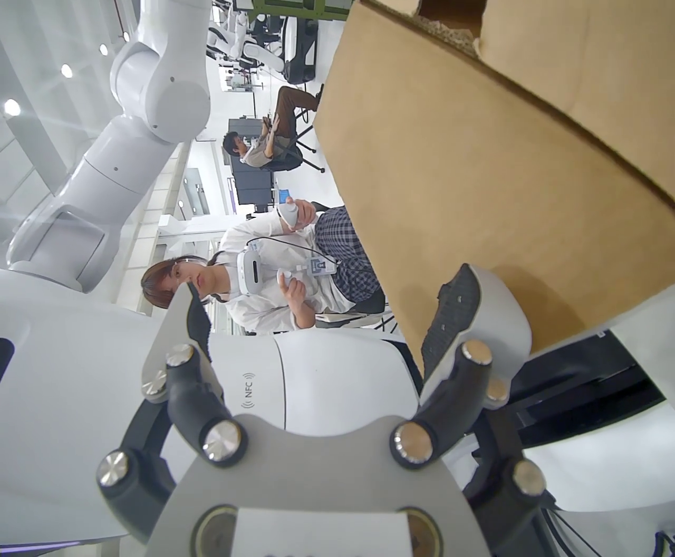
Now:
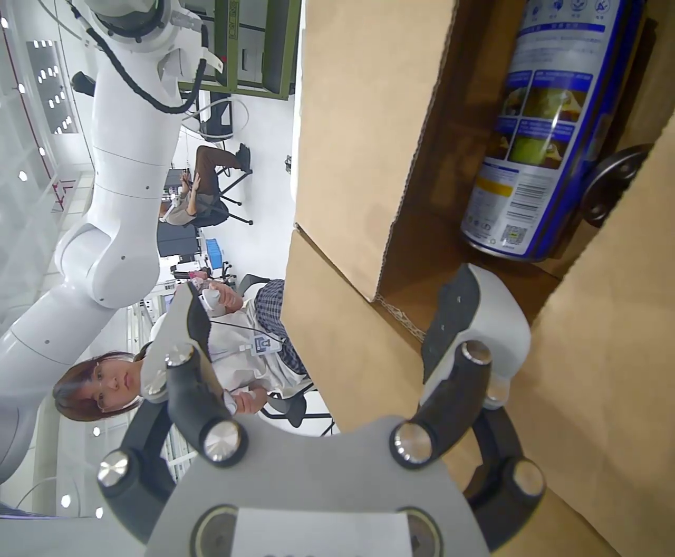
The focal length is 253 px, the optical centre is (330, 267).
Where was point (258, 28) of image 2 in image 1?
out of view
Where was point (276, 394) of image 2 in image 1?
[323, 318]
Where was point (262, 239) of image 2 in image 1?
[331, 188]
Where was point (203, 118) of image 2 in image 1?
[288, 57]
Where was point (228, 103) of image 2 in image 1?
[313, 40]
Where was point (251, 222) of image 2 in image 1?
[323, 170]
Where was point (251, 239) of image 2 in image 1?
[321, 187]
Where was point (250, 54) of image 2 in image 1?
out of view
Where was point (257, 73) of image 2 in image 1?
out of view
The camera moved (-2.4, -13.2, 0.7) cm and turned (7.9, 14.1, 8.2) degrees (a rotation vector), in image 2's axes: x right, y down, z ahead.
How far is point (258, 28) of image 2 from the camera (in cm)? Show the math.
Same point in image 1: out of view, so can't triangulate
Depth ≈ 137.3 cm
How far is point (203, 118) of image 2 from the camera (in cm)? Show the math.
Same point in image 1: (288, 57)
Lens distortion: too large to triangulate
Depth ≈ 261.7 cm
